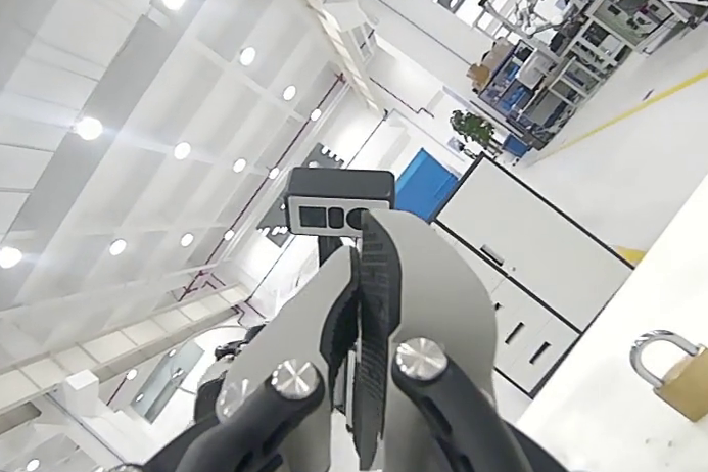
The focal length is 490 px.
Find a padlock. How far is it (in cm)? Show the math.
Pixel: (698, 382)
Edges: (661, 398), (699, 346)
Size in the image = √((699 - 661)² + (398 - 346)²) = 64 px
True size ≈ 4.2 cm
Depth = focal length · true size / size in the image = 490 · 4.2 / 64 = 32.2 cm
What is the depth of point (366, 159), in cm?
641.3
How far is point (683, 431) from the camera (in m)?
0.318
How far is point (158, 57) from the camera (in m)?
3.939
